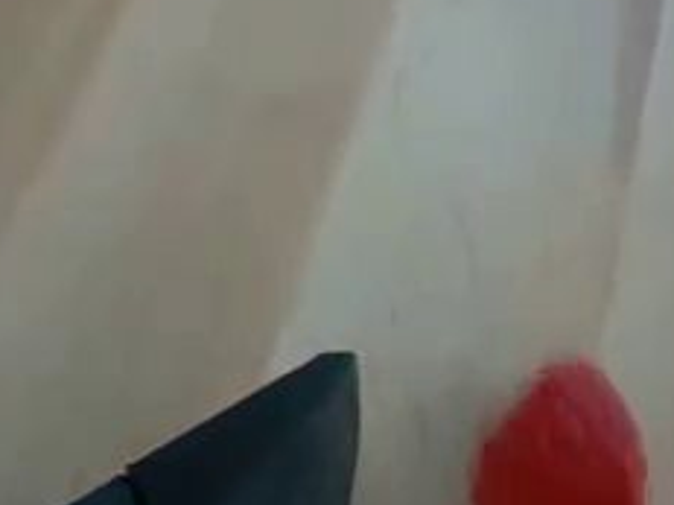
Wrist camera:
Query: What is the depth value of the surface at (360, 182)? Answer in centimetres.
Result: 15.3
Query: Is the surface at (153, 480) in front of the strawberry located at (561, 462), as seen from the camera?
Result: yes
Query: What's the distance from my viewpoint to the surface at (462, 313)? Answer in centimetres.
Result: 14.2
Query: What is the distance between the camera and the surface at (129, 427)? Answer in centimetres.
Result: 13.7
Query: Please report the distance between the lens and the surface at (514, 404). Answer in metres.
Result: 0.134
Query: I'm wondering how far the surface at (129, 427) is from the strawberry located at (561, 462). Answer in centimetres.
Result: 5.8
